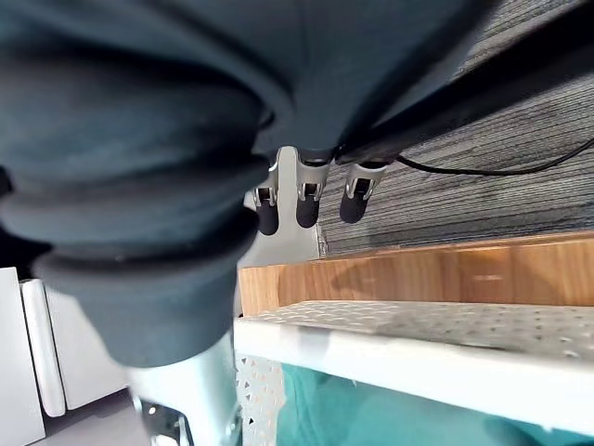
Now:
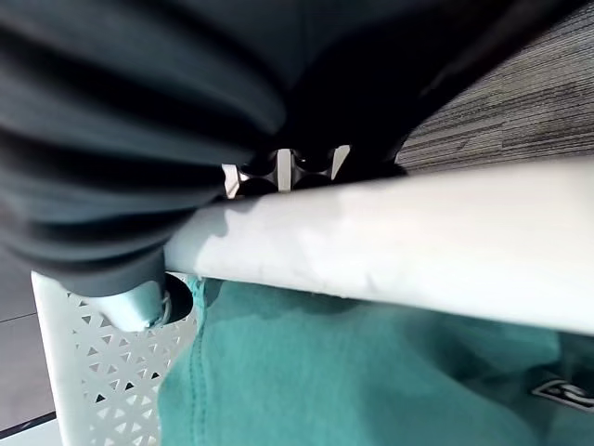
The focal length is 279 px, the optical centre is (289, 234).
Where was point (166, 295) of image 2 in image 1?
on the gripper
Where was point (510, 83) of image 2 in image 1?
hidden
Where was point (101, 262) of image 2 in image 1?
on the gripper
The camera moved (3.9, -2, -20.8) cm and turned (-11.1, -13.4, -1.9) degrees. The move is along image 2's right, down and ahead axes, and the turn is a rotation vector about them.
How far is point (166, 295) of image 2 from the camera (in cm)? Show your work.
Match in image 1: it moves with the camera, so can't triangulate
Depth by eye ≈ 10.1 cm
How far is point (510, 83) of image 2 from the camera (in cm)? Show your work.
Match in image 1: hidden, so can't triangulate
Depth by eye ≈ 50.1 cm
